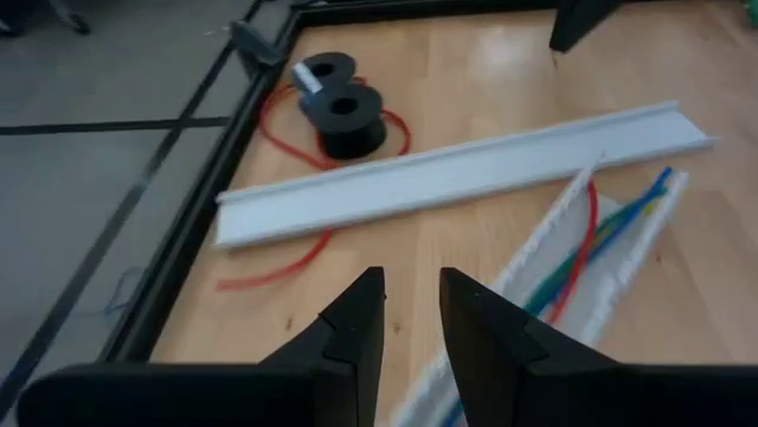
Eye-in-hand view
What's the end-to-end length of the white lid strip? In cm, please.
It measures roughly 39.4 cm.

At what distance from the camera does the white slotted duct appear? In cm, please.
Its depth is about 25.5 cm.

How far into the scene is the white lid strip, counting from the camera? In cm, please.
It's roughly 30.8 cm from the lens.

